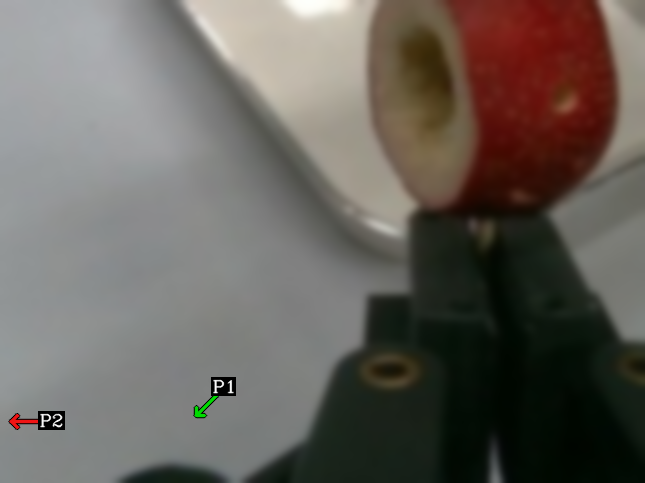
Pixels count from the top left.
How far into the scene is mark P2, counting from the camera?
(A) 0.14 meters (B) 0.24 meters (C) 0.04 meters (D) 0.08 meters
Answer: (A) 0.14 meters
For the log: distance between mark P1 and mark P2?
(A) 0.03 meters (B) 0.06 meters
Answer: (A) 0.03 meters
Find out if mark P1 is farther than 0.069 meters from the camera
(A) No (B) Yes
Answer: (B) Yes
